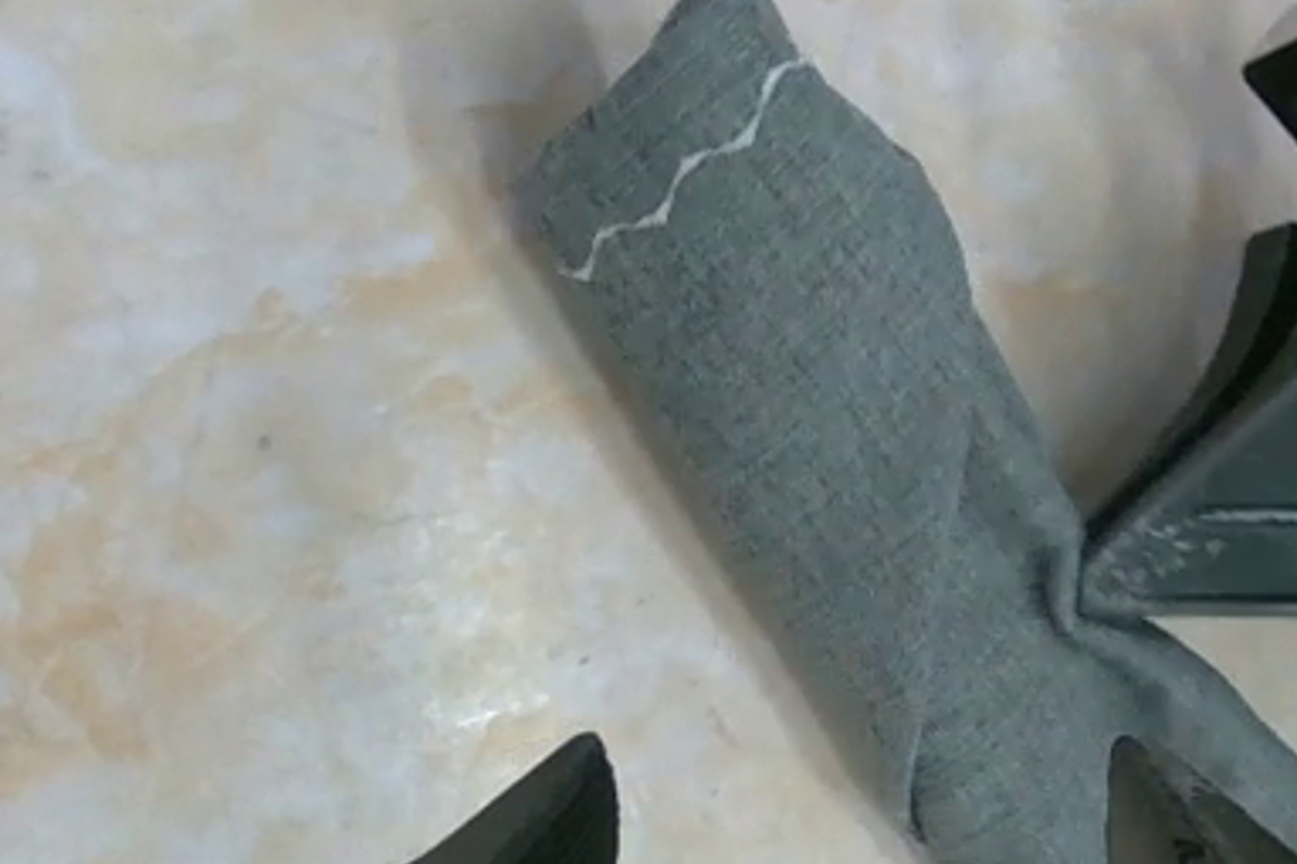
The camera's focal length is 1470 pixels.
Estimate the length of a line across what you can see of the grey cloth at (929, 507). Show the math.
Physical span ≈ 7.6 cm
Opposite edges: (773, 613), (1037, 435)
Apparent span = √((1037 − 773)² + (613 − 435)²) = 318 px
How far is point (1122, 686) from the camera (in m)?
0.370
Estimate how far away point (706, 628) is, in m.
0.329
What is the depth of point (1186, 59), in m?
0.429
